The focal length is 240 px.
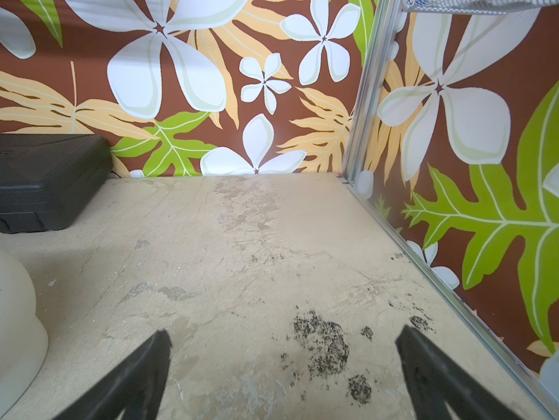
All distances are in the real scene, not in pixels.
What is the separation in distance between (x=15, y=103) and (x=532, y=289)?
733 mm

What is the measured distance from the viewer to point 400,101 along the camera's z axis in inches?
16.30

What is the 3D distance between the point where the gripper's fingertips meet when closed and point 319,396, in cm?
12.1

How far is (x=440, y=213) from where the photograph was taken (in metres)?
0.348

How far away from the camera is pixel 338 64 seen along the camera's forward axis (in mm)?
453

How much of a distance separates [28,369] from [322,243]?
291 millimetres

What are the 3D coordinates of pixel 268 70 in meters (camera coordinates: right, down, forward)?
(-0.021, -0.238, 0.432)

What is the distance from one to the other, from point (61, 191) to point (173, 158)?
20.4 centimetres

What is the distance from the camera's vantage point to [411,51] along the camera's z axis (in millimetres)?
386

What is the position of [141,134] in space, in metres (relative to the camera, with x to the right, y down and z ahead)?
(-0.253, -0.129, 0.438)

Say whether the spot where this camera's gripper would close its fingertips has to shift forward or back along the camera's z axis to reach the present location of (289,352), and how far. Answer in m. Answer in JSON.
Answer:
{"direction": "forward", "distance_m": 0.109}

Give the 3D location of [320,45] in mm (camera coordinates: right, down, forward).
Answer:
(75, -281, 430)

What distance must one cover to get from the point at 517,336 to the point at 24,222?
580 mm

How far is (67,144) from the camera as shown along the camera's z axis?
36.2cm

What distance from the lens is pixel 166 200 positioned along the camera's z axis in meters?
0.380

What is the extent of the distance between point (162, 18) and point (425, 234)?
1.707 feet

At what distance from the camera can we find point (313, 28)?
415 mm

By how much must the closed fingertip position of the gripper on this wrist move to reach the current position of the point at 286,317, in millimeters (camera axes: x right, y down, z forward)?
(5, 48, 135)

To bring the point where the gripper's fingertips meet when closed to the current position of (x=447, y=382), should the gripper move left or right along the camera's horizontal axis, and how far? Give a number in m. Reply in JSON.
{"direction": "right", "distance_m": 0.047}

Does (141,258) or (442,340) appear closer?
(442,340)

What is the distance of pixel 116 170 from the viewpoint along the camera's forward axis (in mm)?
458

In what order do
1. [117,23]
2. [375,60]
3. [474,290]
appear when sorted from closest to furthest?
[474,290] → [117,23] → [375,60]

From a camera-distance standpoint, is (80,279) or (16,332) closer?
(16,332)

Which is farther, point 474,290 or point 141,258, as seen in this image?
point 474,290

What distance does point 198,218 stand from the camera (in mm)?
348

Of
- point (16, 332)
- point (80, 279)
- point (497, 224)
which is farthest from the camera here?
point (497, 224)

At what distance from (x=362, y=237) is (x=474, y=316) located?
16.8cm
